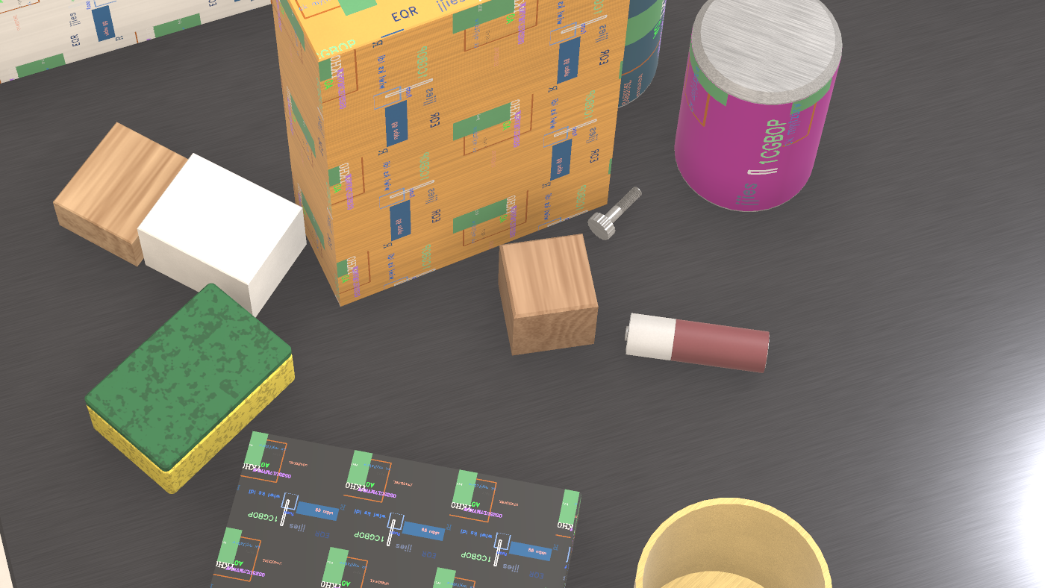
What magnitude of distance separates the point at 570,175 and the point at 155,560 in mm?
280

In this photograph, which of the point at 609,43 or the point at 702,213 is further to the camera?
the point at 702,213

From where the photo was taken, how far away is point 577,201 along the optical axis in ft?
3.923

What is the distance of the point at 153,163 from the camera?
1.190 m

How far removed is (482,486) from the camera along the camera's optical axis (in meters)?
1.100

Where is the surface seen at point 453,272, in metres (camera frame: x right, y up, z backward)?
(-0.035, 0.011, -1.191)

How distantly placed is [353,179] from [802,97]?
0.222 metres

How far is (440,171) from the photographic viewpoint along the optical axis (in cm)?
110.9

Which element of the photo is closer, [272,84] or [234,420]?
[234,420]

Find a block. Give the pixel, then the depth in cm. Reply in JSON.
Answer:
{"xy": [117, 191], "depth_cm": 118.1}

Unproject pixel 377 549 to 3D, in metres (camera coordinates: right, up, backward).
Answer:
(-0.068, -0.119, -1.083)

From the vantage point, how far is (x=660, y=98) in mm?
1246

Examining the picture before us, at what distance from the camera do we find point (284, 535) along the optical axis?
108.5 cm

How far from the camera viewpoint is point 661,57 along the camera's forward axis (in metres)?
1.259

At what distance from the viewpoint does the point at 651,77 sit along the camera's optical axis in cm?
124.0

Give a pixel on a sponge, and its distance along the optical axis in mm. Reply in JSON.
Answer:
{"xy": [190, 387], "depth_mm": 1119}

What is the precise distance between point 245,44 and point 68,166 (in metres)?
0.119

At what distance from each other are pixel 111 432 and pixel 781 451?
328 millimetres

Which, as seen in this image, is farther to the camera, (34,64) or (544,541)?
(34,64)
